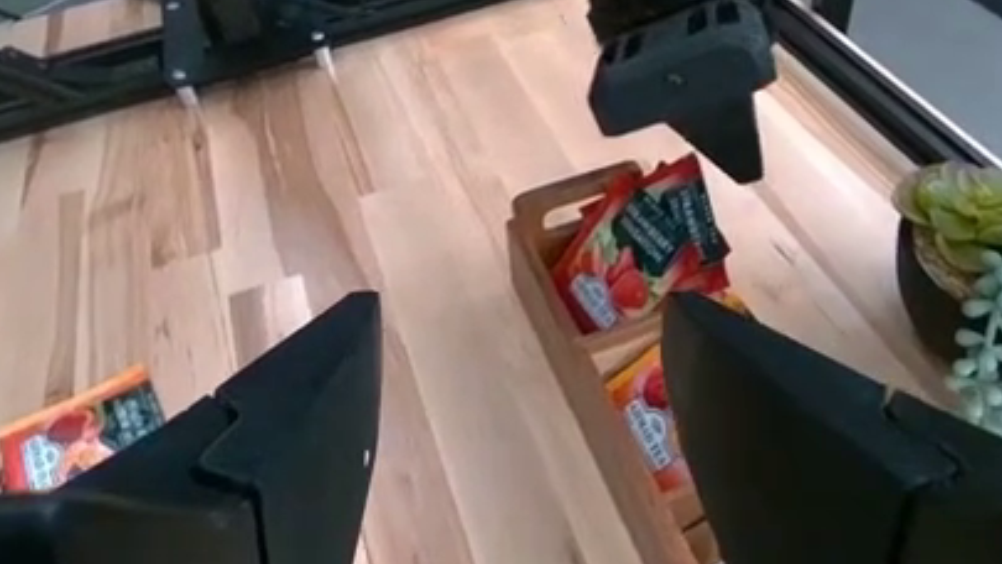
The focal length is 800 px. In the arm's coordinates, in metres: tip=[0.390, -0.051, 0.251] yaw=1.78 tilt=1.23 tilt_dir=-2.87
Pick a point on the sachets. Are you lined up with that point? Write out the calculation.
Sachets: at (646, 243)
Spot straight below the gripper: below the image
Error right in the image ≈ 0.044 m
Error up in the image ≈ 0.187 m
Image right, in the arm's axes = (cos(yaw), sin(yaw)) = (cos(1.78), sin(1.78)) = (-0.208, 0.978)
Image up, in the arm's axes = (-sin(yaw), cos(yaw)) = (-0.978, -0.208)
Move = error right · image right + error up · image up = 0.044 · (-0.208, 0.978) + 0.187 · (-0.978, -0.208) = (-0.192, 0.004) m
Goal = tip + move = (0.390, -0.051) + (-0.192, 0.004) = (0.198, -0.047) m
Distance to move = √((-0.192)² + 0.004²) = 0.192 m
Lined up (within 0.02 m)? 0.192 ≥ 0.02, so no
